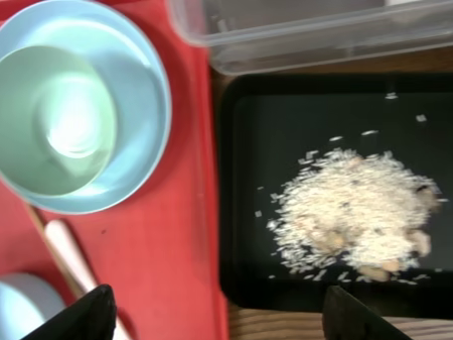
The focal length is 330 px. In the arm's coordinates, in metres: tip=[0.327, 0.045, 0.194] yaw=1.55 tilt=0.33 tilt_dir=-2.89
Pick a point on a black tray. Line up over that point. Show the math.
Black tray: pixel (285, 112)
Spot straight below the gripper: (241, 195)
Gap right in the picture: about 0.037 m
Gap up in the picture: about 0.073 m
Picture right, in the arm's axes = (cos(yaw), sin(yaw)) = (cos(1.55), sin(1.55)) = (0.021, 1.000)
Picture up, in the arm's axes = (-sin(yaw), cos(yaw)) = (-1.000, 0.021)
Move = gap right * picture right + gap up * picture up = 0.037 * (0.021, 1.000) + 0.073 * (-1.000, 0.021) = (-0.072, 0.039) m
Target = tip + move = (0.327, 0.045) + (-0.072, 0.039) = (0.255, 0.084) m
Distance to move = sqrt((-0.072)^2 + 0.039^2) = 0.082 m
Lined up before moving (within 0.02 m)? 0.082 >= 0.02, so no
